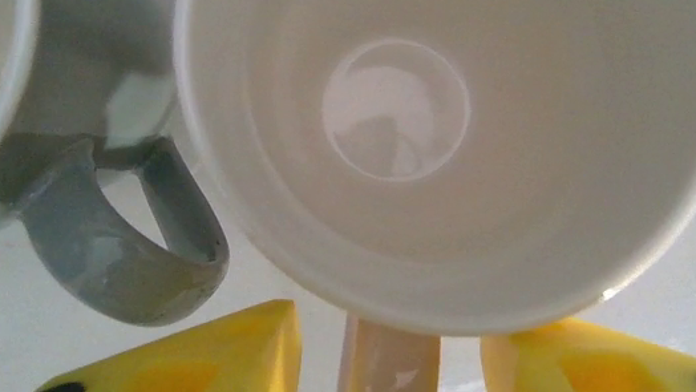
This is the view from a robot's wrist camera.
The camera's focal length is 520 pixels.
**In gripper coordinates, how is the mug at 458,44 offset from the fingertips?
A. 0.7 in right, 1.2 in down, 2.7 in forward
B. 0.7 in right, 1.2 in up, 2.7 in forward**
B

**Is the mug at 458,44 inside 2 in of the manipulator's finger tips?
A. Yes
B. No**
B

